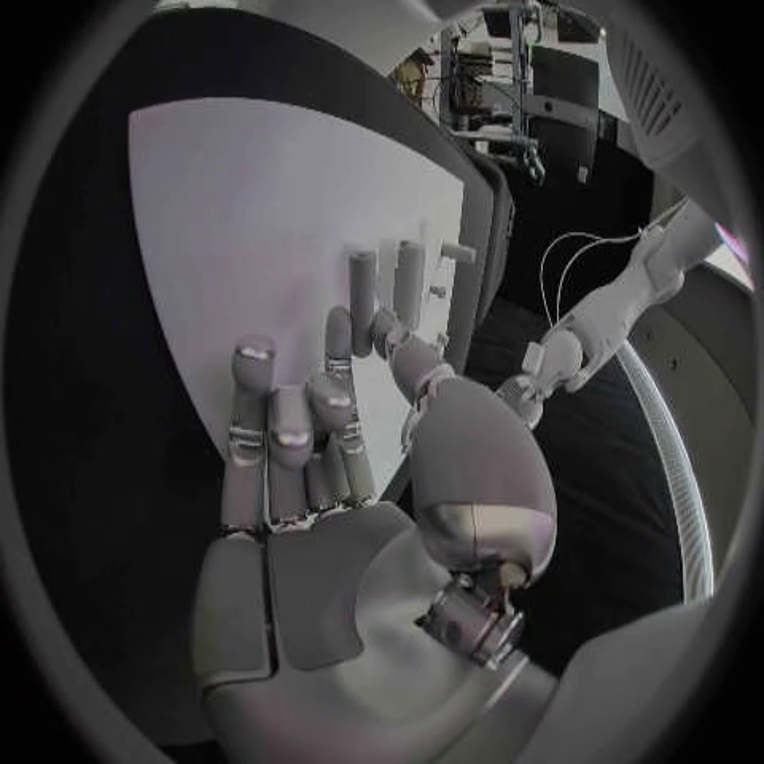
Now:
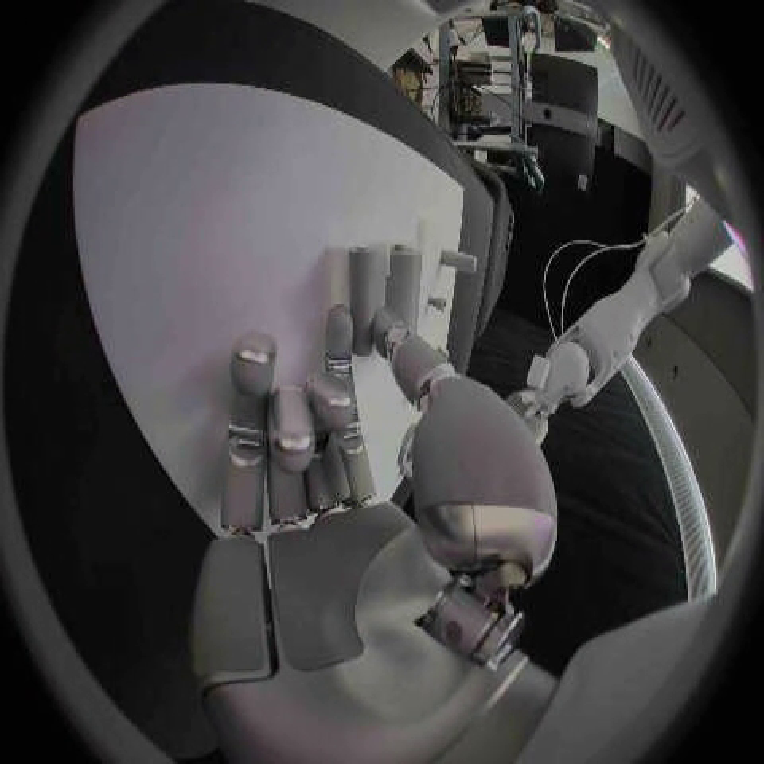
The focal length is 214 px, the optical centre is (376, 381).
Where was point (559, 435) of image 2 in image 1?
[555, 420]
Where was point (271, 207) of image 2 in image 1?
[299, 212]
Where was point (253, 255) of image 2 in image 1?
[285, 252]
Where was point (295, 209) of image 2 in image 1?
[318, 213]
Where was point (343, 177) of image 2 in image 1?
[356, 183]
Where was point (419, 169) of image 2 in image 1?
[421, 170]
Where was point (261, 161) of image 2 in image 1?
[291, 172]
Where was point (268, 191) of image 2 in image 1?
[297, 198]
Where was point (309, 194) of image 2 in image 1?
[329, 200]
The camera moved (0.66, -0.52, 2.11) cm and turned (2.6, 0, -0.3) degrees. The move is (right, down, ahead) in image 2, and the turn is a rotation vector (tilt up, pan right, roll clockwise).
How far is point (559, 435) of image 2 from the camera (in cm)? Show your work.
Match in image 1: (555, 420)
Lens distortion: too large to triangulate
Estimated depth ≈ 104.7 cm
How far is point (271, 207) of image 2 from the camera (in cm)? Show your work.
Match in image 1: (299, 212)
Lens distortion: too large to triangulate
Estimated depth ≈ 7.5 cm
